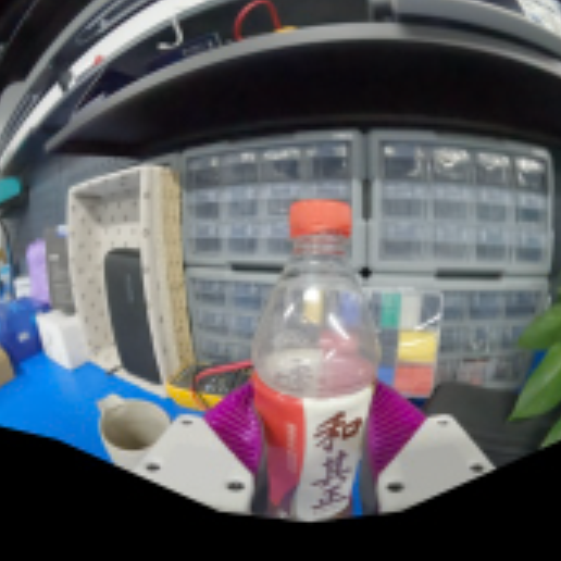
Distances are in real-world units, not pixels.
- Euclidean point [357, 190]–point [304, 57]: 17.8 cm
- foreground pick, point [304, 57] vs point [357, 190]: point [304, 57]
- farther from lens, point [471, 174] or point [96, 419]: point [96, 419]
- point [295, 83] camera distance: 29.2 cm
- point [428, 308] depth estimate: 29.7 cm
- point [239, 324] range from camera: 44.3 cm
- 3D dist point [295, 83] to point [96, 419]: 55.1 cm
